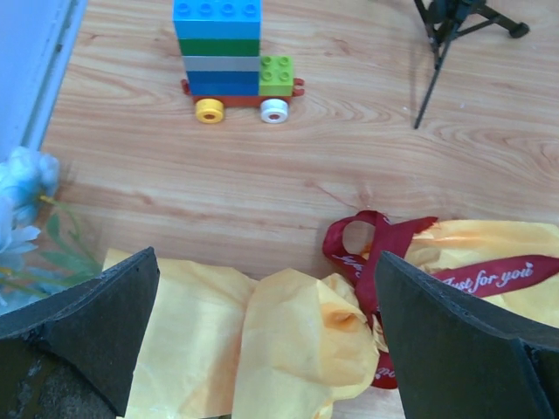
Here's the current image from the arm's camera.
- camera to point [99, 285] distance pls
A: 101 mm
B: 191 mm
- A
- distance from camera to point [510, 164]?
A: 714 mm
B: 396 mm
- B
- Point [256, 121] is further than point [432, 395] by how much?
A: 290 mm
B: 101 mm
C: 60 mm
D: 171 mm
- A
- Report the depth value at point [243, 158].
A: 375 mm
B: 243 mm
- A
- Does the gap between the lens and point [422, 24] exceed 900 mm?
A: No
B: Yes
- A
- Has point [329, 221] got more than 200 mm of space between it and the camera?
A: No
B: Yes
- B
